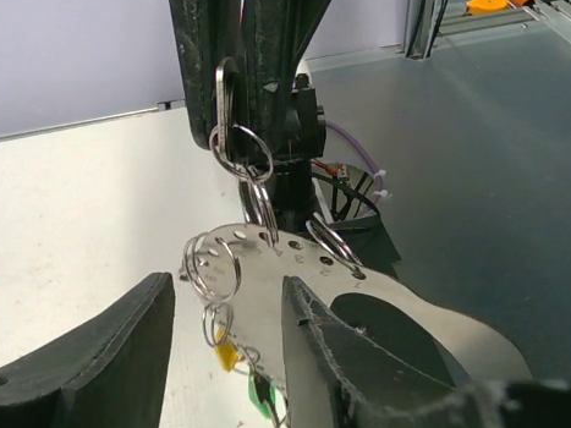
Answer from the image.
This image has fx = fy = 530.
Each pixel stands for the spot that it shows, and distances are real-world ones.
Prompt: Can you measure the spot at pixel 36,374 to the spot at pixel 439,294?
Response: approximately 0.455 m

Prompt: Please compute the straight-line distance between the spot at pixel 44,317 and the spot at pixel 273,17.
Response: approximately 0.465 m

Prompt: How far is the spot at pixel 363,50 from where the picture was taken?
Response: approximately 0.815 m

Prompt: The spot at pixel 407,214 — depth?
Response: approximately 0.567 m

Prompt: camera to the spot at pixel 273,17 longer than camera to the spot at pixel 44,317? Answer yes or no.
Response: no

